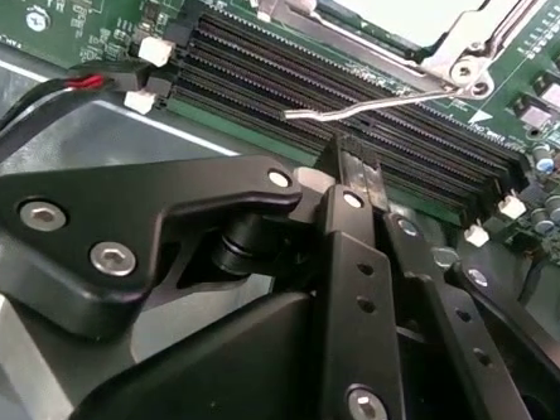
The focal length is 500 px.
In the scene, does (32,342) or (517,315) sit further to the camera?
(517,315)

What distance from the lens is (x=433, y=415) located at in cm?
7.6

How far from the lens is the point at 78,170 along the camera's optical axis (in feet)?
0.285

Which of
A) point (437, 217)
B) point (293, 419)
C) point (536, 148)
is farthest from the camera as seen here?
point (437, 217)

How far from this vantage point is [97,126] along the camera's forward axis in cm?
17.6

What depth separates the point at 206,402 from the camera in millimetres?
64

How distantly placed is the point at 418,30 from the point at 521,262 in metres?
0.136

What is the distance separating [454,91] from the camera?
6.84 inches

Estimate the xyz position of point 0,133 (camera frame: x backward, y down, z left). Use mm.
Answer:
(-133, -20, 73)

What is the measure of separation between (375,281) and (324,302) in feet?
0.045

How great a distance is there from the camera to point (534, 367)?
0.096 m

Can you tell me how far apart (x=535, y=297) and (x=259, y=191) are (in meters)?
0.172

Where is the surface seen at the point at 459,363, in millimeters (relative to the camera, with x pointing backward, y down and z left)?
(-79, 25, -29)

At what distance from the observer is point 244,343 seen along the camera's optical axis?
0.245 feet

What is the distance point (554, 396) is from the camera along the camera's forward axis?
9.1cm

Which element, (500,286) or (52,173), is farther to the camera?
(500,286)

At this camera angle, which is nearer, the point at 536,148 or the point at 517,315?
the point at 517,315

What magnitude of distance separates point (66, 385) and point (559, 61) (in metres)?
0.172

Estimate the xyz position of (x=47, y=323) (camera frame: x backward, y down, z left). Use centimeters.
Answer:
(-7.1, 1.6, 3.3)

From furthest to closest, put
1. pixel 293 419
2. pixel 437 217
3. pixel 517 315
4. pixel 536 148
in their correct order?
1. pixel 437 217
2. pixel 536 148
3. pixel 517 315
4. pixel 293 419

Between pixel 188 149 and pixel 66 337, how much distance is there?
12.5cm

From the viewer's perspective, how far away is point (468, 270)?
11.5 centimetres

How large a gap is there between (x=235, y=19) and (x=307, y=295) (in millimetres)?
108
